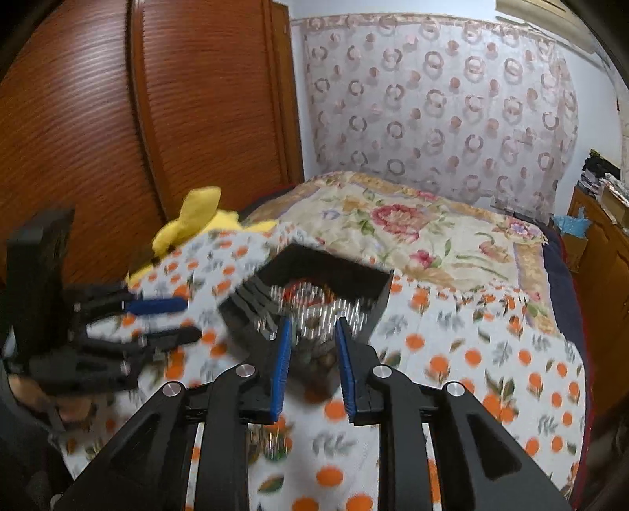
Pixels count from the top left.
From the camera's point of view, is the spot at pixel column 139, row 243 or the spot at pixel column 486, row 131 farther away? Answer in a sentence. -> Of the spot at pixel column 486, row 131 and the spot at pixel column 139, row 243, the more distant from the viewpoint is the spot at pixel column 486, row 131.
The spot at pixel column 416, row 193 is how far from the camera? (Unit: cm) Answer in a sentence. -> The spot at pixel column 416, row 193 lies at roughly 119.1 cm from the camera.
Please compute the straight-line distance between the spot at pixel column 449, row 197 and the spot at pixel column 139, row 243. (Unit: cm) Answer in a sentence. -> The straight-line distance between the spot at pixel column 449, row 197 and the spot at pixel column 139, row 243 is 209.3 cm.
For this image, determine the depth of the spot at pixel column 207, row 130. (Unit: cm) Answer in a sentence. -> Measured from the camera, the spot at pixel column 207, row 130 is 79.3 cm away.
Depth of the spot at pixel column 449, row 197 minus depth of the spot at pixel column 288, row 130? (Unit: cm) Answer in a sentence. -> The depth of the spot at pixel column 449, row 197 exceeds that of the spot at pixel column 288, row 130 by 51.2 cm.
